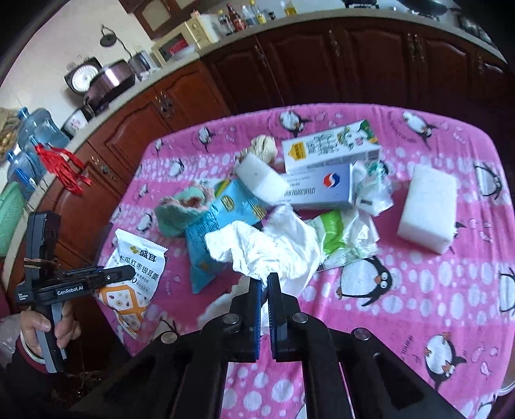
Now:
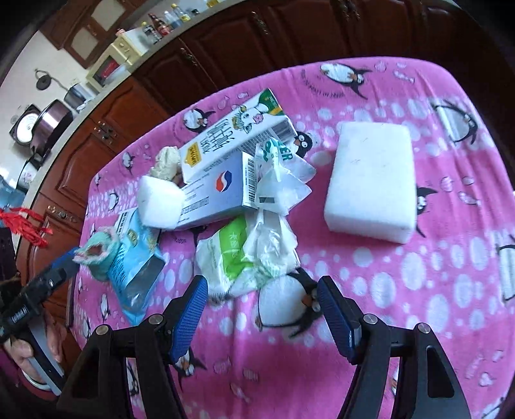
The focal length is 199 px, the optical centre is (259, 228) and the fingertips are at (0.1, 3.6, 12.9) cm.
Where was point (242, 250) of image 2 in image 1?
[342, 234]
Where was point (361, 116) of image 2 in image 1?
[425, 161]
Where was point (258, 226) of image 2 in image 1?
[356, 219]
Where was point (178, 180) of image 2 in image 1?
[277, 167]
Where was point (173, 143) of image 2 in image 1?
[263, 134]
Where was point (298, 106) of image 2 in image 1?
[382, 139]
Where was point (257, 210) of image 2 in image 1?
[353, 208]
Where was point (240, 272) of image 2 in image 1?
[335, 249]
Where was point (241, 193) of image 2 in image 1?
[347, 192]
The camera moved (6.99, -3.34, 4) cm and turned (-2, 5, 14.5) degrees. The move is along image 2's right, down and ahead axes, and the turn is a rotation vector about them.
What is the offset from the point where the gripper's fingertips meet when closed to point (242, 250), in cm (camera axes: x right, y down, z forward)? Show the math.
Same point in image 1: (342, 234)
Lens distortion: small
With the camera's turn undone = (342, 234) rotated by (2, -5, -14.5) degrees = (321, 209)
Parallax in x = 321 - 242 = 79 px
Pixels from centre = 321 - 259 = 62 px
Depth = (focal length × move right - pixels from centre × move ahead) / parallax = (199 × 6.99 - 62 × 4) / 79 = (1391.01 - 248) / 79 = 1143.01 / 79 = 14.5 cm
Right of the camera = (x - centre x) × depth / focal length = (242 - 259) × 14.5 / 199 = -1.2 cm
Down from the camera = (y - centre y) × depth / focal length = (250 - 228) × 14.5 / 199 = 1.6 cm
Offset = (right, down, depth) - fingertips = (-1.2, 1.6, 14.5) - (0.1, 3.6, 12.9) = (-1.3, -2.0, 1.6) cm
Would the fingertips close on that exact spot? no
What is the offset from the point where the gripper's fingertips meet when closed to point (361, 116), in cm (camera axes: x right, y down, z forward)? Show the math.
Same point in image 1: (425, 161)
Lens distortion: too large to triangulate
Depth by eye ≈ 15.0 cm
Right of the camera ≈ 9.8 cm
Down from the camera ≈ -10.7 cm
Offset = (right, down, depth) - fingertips = (9.8, -10.7, 15.0) - (0.1, 3.6, 12.9) = (9.7, -14.3, 2.1) cm
Would the fingertips close on that exact spot? no
